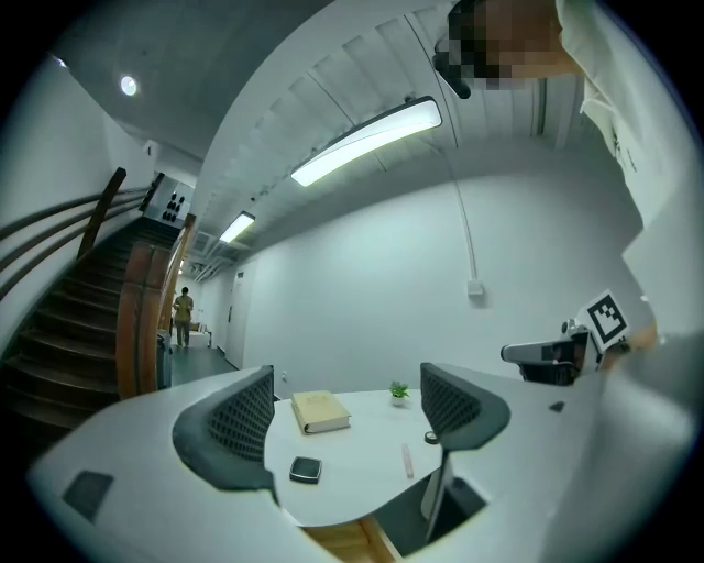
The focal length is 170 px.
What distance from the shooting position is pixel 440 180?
1131mm

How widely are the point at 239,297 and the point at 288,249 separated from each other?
5.651ft

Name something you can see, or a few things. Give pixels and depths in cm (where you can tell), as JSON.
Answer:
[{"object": "dark square compact", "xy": [305, 468]}, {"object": "pale slim stick", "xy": [407, 460]}, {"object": "small round pot", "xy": [429, 438]}, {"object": "wooden drawer", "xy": [350, 541]}, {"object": "corridor", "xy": [207, 361], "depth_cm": 260.3}, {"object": "tan book", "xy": [321, 410], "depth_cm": 49.7}]

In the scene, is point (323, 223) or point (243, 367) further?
point (243, 367)

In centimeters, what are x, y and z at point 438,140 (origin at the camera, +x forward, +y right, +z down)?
(106.7, 76.5, -124.2)

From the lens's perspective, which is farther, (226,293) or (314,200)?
(226,293)

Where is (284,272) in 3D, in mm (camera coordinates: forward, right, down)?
(2126, -875, -150)

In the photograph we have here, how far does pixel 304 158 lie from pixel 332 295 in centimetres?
140.9

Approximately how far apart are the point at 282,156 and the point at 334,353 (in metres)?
1.977

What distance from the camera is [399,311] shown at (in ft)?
3.716

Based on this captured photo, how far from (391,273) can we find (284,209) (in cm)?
195.4

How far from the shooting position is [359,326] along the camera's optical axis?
1300mm

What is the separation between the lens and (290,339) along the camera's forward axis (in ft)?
5.783

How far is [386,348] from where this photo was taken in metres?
1.124

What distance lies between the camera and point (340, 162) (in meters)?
1.087

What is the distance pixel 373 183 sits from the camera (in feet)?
5.123

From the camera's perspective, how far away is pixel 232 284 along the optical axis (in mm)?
3503

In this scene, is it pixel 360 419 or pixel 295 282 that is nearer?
pixel 360 419
